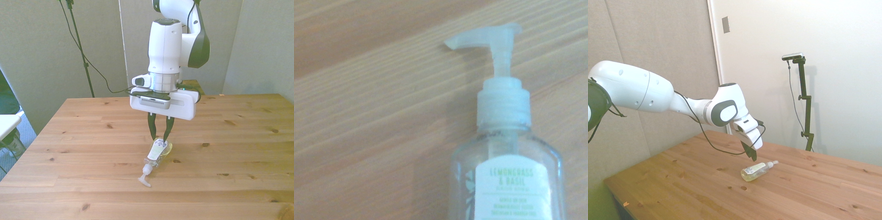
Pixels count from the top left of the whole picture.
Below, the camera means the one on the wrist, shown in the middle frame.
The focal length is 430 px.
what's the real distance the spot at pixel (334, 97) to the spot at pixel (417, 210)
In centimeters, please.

roughly 7.6 cm

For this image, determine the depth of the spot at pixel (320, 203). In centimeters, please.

roughly 22.3 cm

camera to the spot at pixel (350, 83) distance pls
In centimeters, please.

roughly 23.7 cm

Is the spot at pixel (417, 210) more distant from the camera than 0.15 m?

yes

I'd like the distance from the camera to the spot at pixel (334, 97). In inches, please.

roughly 9.3 in

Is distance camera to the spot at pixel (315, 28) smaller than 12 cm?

no

